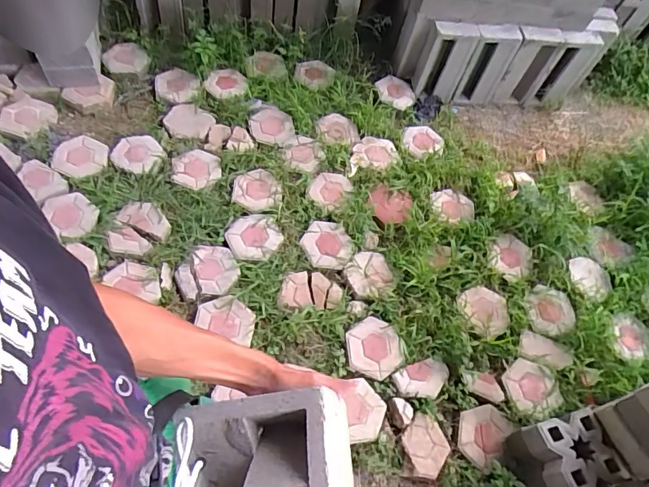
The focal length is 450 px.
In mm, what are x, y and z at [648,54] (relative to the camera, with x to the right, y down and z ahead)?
(1630, -949, 2284)

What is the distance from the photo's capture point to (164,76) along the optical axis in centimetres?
187.5

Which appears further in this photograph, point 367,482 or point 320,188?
point 320,188

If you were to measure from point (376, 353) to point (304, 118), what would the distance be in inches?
39.04

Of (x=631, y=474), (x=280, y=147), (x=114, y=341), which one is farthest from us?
(x=280, y=147)

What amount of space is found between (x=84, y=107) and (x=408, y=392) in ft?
5.31

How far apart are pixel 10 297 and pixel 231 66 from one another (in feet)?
6.12

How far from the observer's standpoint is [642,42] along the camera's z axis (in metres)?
2.25

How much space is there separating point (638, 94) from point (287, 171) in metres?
1.93

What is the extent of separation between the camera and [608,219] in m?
1.84

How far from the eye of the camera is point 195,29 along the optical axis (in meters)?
1.82

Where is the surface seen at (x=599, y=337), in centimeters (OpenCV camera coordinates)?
(96.3, 32.9, 158.9)

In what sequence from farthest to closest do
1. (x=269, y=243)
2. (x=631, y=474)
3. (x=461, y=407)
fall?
(x=269, y=243) > (x=461, y=407) > (x=631, y=474)

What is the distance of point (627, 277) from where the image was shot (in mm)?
1718

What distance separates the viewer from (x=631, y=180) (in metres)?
1.87

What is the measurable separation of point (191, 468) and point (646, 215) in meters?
1.95

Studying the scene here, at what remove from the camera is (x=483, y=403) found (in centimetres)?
150.2

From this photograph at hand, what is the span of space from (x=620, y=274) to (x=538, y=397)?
23.85 inches

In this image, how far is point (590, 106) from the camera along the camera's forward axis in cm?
237.5

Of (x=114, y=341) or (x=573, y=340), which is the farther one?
(x=573, y=340)

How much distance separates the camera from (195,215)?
5.488 feet

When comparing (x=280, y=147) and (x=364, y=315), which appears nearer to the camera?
(x=364, y=315)

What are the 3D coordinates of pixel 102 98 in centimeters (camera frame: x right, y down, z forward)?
(-89.2, -58.6, 182.9)
